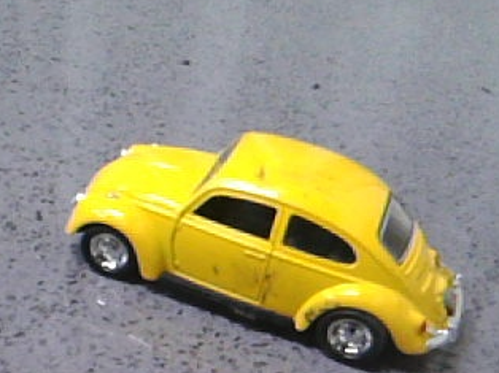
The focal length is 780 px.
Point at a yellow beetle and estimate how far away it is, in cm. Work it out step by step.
Location: (278, 224)
Edge pixels: (101, 170), (461, 301)
Size in pixels = √((461 - 101)² + (301 - 170)²) = 383 px
True size ≈ 10.5 cm
Distance = focal length × true size / size in pixels = 780 × 10.5 / 383 = 21.4 cm
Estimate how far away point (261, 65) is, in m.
0.364
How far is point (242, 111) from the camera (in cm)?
31.9
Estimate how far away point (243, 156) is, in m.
0.206
